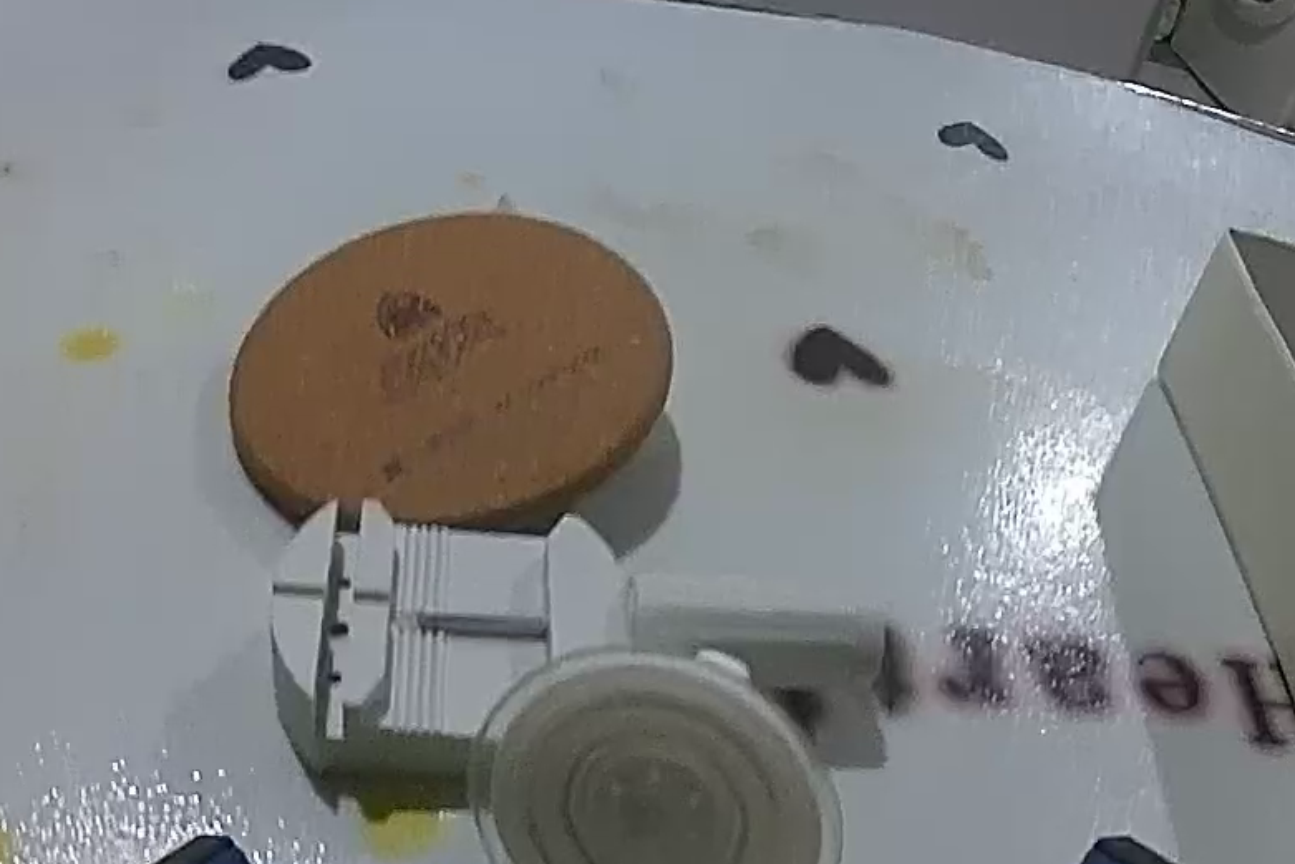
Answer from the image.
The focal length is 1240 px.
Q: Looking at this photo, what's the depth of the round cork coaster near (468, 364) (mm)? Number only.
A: 264
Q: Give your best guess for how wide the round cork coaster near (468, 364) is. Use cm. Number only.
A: 9.8
